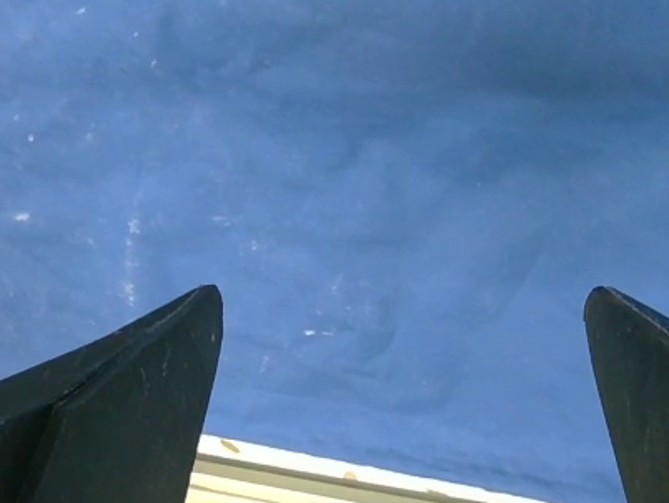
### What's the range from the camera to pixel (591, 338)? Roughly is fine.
140 mm

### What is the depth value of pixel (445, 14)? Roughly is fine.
185 mm

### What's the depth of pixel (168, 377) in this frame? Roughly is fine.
121 mm

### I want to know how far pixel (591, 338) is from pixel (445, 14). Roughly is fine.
102 mm

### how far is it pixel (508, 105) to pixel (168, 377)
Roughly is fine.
131 mm

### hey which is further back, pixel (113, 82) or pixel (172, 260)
pixel (172, 260)

